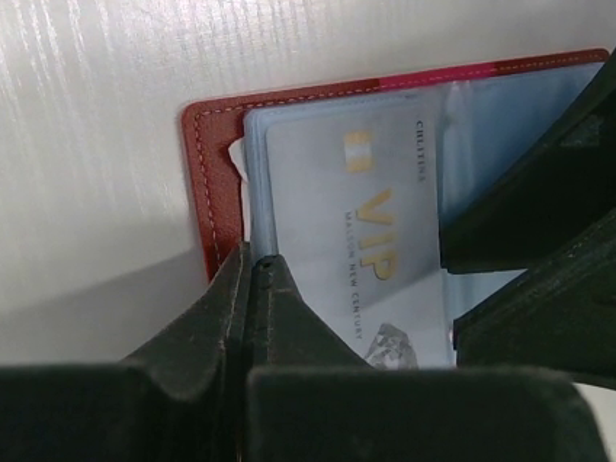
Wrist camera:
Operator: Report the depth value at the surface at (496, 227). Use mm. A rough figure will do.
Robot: 173
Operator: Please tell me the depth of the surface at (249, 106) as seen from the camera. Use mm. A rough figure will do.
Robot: 148
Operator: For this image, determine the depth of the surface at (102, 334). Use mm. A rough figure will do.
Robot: 144
